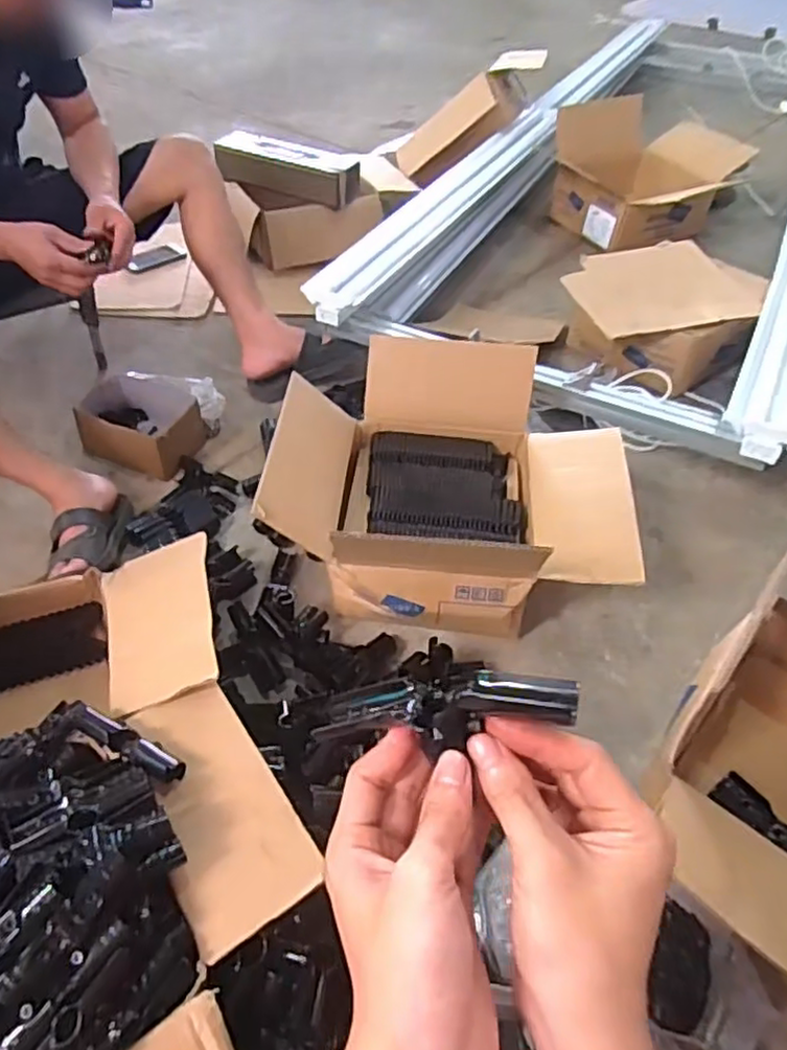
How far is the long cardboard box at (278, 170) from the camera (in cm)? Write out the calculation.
Endpoints: (213, 150), (359, 186)
Physical size ≈ 37.0 cm
Size in the image = √((359 − 213)² + (186 − 150)²) = 150 px
Focal length ≈ 700 px
Distance = focal length × physical size / size in the image = 700 × 37.0 / 150 = 172.7 cm
